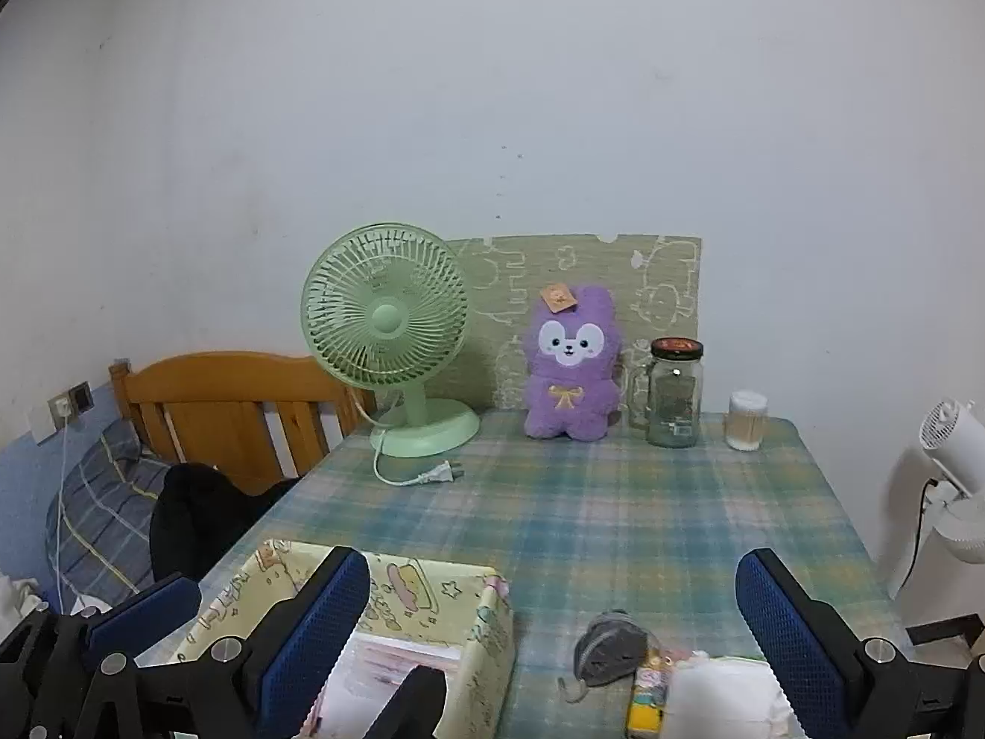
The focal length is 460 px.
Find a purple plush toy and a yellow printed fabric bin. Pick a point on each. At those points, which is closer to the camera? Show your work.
Purple plush toy: pixel (574, 346), depth: about 63.0 cm
Yellow printed fabric bin: pixel (425, 601), depth: about 30.2 cm
Compare the depths: 30.2 < 63.0
Closer to the camera: yellow printed fabric bin
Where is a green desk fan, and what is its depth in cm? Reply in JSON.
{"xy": [383, 295], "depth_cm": 51.0}
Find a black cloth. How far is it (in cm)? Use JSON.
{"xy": [201, 514], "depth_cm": 71.9}
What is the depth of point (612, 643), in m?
0.29
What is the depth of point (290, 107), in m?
0.58
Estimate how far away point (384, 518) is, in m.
0.50
